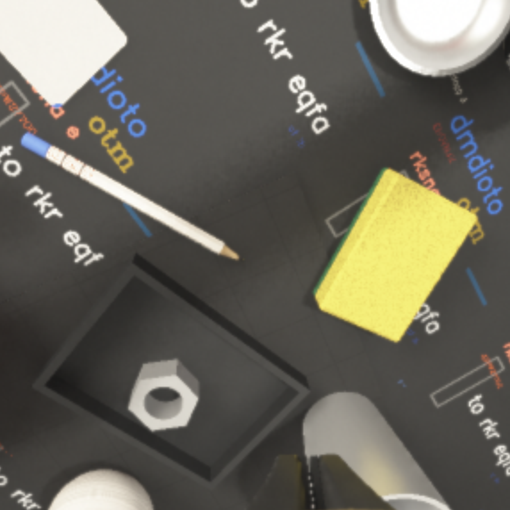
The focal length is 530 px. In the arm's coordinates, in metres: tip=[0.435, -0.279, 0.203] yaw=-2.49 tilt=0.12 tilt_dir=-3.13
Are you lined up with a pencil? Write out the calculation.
Pencil: at (125, 195)
Where the gripper would land: (248, 232)
Offset right in the image ≈ -0.068 m
Offset up in the image ≈ 0.026 m
Image right, in the arm's axes = (cos(yaw), sin(yaw)) = (cos(-2.49), sin(-2.49)) = (-0.795, -0.606)
Image up, in the arm's axes = (-sin(yaw), cos(yaw)) = (0.606, -0.795)
Move = offset right × image right + offset up × image up = -0.068 × (-0.795, -0.606) + 0.026 × (0.606, -0.795) = (0.070, 0.021) m
New position = tip + move = (0.435, -0.279) + (0.070, 0.021) = (0.505, -0.258) m
Distance to move = √(0.070² + 0.021²) = 0.073 m
Lined up (within 0.02 m)? 0.073 ≥ 0.02, so no
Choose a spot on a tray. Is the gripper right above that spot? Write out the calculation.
Tray: at (161, 337)
Where the gripper would land: (248, 232)
Offset right in the image ≈ -0.057 m
Offset up in the image ≈ -0.067 m
Image right, in the arm's axes = (cos(yaw), sin(yaw)) = (cos(-2.49), sin(-2.49)) = (-0.795, -0.606)
Image up, in the arm's axes = (-sin(yaw), cos(yaw)) = (0.606, -0.795)
Move = offset right × image right + offset up × image up = -0.057 × (-0.795, -0.606) + (-0.067) × (0.606, -0.795) = (0.005, 0.088) m
New position = tip + move = (0.435, -0.279) + (0.005, 0.088) = (0.440, -0.191) m
Distance to move = √(0.005² + 0.088²) = 0.088 m
Lined up (within 0.02 m)? 0.088 ≥ 0.02, so no
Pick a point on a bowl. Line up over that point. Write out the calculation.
Bowl: at (444, 13)
Where the gripper would land: (248, 232)
Offset right in the image ≈ 0.108 m
Offset up in the image ≈ 0.118 m
Image right, in the arm's axes = (cos(yaw), sin(yaw)) = (cos(-2.49), sin(-2.49)) = (-0.795, -0.606)
Image up, in the arm's axes = (-sin(yaw), cos(yaw)) = (0.606, -0.795)
Move = offset right × image right + offset up × image up = 0.108 × (-0.795, -0.606) + 0.118 × (0.606, -0.795) = (-0.014, -0.159) m
New position = tip + move = (0.435, -0.279) + (-0.014, -0.159) = (0.421, -0.438) m
Distance to move = √((-0.014)² + (-0.159)²) = 0.160 m
Lined up before moving (within 0.02 m)? 0.160 ≥ 0.02, so no
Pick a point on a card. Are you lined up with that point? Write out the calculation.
Card: at (36, 22)
Where the gripper would land: (248, 232)
Offset right in the image ≈ -0.104 m
Offset up in the image ≈ 0.112 m
Image right, in the arm's axes = (cos(yaw), sin(yaw)) = (cos(-2.49), sin(-2.49)) = (-0.795, -0.606)
Image up, in the arm's axes = (-sin(yaw), cos(yaw)) = (0.606, -0.795)
Move = offset right × image right + offset up × image up = -0.104 × (-0.795, -0.606) + 0.112 × (0.606, -0.795) = (0.151, -0.026) m
New position = tip + move = (0.435, -0.279) + (0.151, -0.026) = (0.586, -0.305) m
Distance to move = √(0.151² + (-0.026)²) = 0.153 m
Lined up (within 0.02 m)? 0.153 ≥ 0.02, so no
